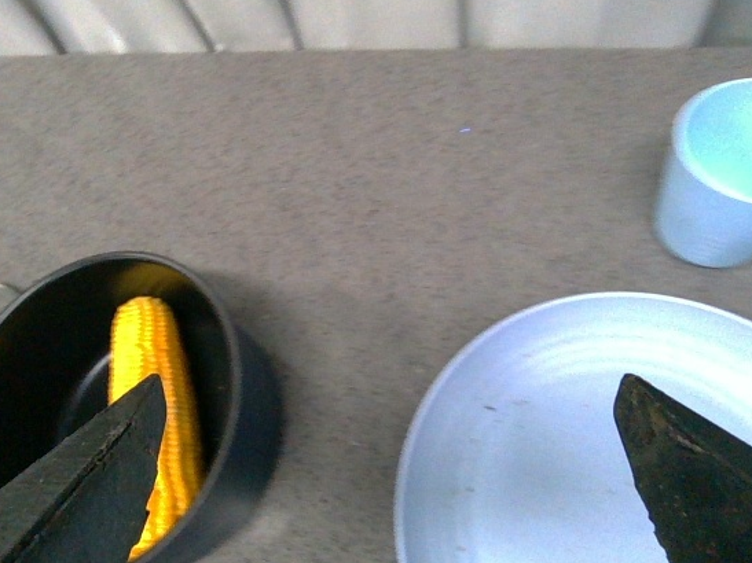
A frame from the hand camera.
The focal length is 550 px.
If the blue cup were packed so it is in the same image column as the corn, would that mean pushing it left?

yes

If a robot wrongly reported which side of the blue cup the corn is on, what did it report, right or left?

right

